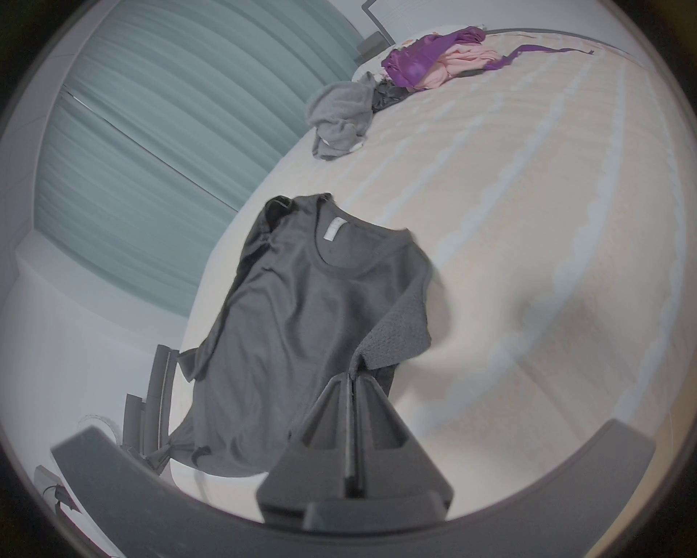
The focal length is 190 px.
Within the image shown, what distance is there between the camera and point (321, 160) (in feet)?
1.341

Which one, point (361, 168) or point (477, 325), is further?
point (361, 168)

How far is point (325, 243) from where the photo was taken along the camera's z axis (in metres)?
0.220

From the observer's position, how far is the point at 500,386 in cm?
7.2

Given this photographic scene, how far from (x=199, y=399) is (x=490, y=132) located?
633 millimetres

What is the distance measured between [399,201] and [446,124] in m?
0.142

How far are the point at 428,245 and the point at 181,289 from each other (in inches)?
97.40

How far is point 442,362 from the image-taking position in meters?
0.098

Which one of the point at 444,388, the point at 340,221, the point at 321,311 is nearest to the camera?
the point at 444,388

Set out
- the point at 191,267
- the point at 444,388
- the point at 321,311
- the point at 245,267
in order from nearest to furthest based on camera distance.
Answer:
the point at 444,388 < the point at 321,311 < the point at 245,267 < the point at 191,267

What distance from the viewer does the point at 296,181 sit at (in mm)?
450

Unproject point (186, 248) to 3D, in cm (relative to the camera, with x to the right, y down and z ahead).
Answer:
(-153.0, -29.3, 142.7)

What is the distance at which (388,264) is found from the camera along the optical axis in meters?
0.143

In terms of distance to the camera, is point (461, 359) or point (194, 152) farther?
point (194, 152)

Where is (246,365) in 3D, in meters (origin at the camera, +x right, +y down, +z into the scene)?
(-0.139, 0.118, 0.225)

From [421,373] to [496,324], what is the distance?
0.172ft

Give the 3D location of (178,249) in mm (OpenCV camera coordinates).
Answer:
(-1608, -290, 1397)

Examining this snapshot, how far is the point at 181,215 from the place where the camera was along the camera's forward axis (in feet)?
4.016

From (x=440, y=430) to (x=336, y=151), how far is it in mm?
412

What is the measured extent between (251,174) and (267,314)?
1484 mm

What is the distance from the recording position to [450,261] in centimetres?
12.1

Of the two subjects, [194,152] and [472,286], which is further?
[194,152]

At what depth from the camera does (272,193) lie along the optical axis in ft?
1.950
